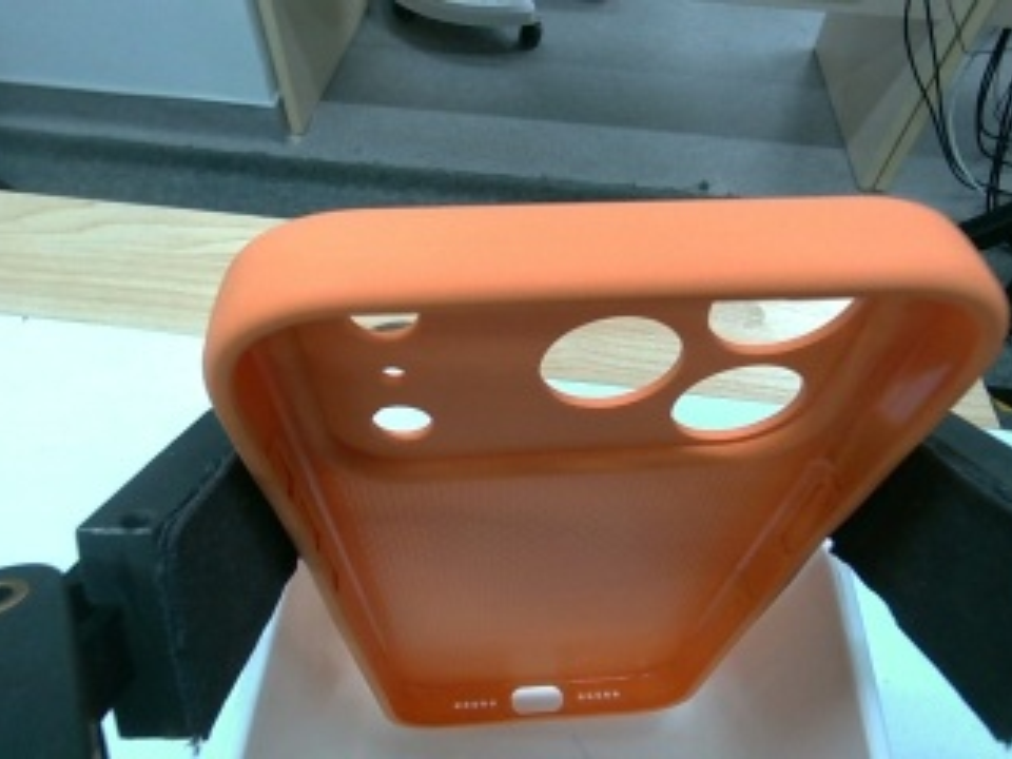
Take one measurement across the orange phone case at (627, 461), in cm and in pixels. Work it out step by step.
Actual size ≈ 6.8 cm
Endpoints: (253, 472), (905, 454)
Size in the image = √((905 - 253)² + (472 - 454)²) = 652 px
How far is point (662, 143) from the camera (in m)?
1.432
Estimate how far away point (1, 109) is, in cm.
138.0
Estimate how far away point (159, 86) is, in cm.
133.1
